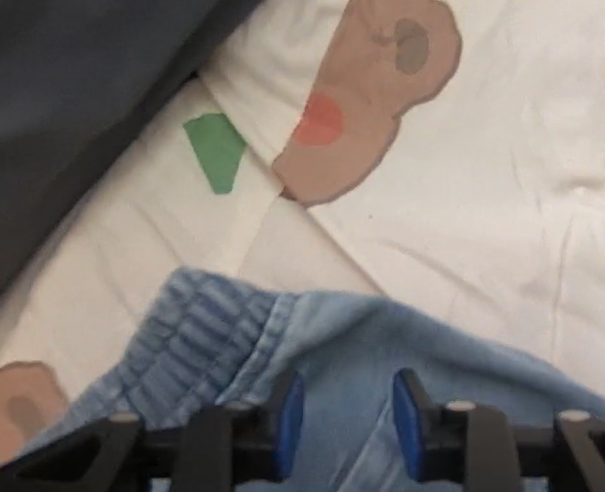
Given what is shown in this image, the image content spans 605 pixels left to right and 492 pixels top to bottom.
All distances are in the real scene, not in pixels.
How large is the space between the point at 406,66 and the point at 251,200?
0.121 meters

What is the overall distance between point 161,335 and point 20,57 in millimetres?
153

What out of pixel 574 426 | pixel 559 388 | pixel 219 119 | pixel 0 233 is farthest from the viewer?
pixel 219 119

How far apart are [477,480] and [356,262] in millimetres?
190

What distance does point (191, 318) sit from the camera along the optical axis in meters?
0.176

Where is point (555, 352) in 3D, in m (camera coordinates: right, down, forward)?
(0.125, 0.053, 0.235)

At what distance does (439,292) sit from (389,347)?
0.239 feet

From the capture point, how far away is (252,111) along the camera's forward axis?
302 millimetres

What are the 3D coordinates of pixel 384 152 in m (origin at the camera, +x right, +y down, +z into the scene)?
(0.045, -0.052, 0.285)

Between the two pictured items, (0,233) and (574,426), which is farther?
(0,233)

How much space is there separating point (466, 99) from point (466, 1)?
68mm

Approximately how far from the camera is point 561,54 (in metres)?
0.279

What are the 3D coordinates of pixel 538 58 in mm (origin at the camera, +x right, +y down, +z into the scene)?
(141, -116, 280)

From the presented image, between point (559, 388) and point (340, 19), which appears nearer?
point (559, 388)

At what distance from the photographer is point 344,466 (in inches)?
6.84

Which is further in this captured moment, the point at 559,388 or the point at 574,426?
the point at 559,388

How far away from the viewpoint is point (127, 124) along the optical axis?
292mm

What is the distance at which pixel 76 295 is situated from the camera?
264 mm

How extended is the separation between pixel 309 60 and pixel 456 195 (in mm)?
119

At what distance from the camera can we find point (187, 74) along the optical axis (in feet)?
0.998

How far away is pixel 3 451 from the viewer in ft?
0.752

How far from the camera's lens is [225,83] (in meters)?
0.311

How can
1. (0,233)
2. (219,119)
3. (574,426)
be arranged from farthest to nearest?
(219,119), (0,233), (574,426)
